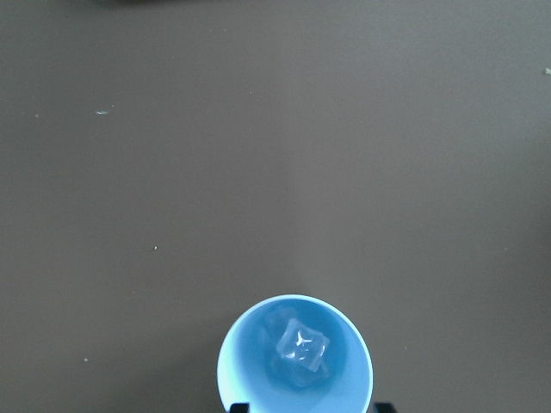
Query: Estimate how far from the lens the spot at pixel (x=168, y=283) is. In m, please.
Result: 0.289 metres
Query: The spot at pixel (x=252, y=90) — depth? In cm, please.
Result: 30.2 centimetres
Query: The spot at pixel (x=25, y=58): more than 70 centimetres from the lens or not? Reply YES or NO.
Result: NO
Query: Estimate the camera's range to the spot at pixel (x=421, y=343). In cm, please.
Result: 27.4 centimetres
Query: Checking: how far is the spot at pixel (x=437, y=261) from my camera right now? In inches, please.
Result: 11.0 inches
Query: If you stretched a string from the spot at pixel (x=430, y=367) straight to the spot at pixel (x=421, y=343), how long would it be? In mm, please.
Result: 17 millimetres
